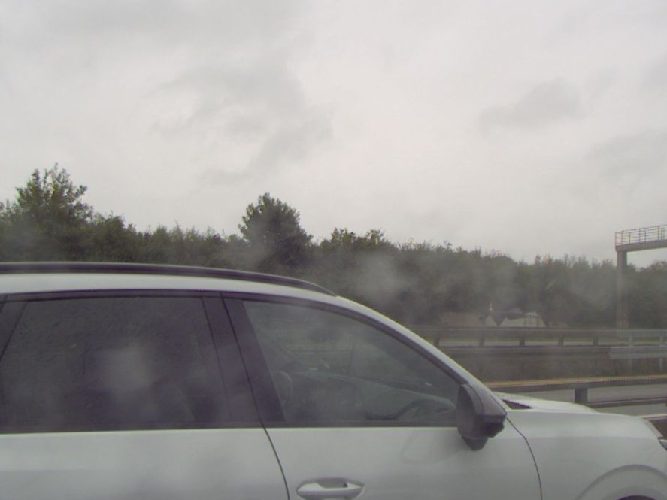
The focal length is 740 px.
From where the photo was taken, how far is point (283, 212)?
45.0 metres

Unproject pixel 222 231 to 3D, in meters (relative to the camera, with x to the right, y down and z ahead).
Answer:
(-6.89, -1.06, 45.58)

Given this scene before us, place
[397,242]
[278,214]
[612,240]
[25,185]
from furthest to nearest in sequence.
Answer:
1. [612,240]
2. [397,242]
3. [278,214]
4. [25,185]

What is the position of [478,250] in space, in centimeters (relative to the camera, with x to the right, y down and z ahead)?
(1182, 4, 6203)

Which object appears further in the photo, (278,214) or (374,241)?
(374,241)

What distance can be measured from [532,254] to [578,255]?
483 cm

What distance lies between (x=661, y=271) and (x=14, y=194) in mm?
52133

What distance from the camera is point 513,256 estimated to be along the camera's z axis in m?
58.2

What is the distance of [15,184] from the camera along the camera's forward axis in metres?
38.7

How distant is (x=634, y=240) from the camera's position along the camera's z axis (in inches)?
2233

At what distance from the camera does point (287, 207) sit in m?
45.0

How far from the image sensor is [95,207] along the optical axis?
4026 centimetres

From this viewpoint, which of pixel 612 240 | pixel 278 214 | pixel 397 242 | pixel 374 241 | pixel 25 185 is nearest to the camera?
pixel 25 185

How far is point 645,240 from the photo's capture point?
2203 inches

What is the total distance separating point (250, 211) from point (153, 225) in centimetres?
652

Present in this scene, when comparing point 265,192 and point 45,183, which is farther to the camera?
point 265,192

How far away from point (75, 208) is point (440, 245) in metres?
24.7

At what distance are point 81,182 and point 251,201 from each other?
10.8 meters

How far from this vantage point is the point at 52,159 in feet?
126

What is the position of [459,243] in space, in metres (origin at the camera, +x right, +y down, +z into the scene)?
(10.09, -0.38, 61.28)

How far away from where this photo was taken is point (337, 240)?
4607 cm

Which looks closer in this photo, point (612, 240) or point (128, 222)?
point (128, 222)

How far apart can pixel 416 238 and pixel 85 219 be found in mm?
24640
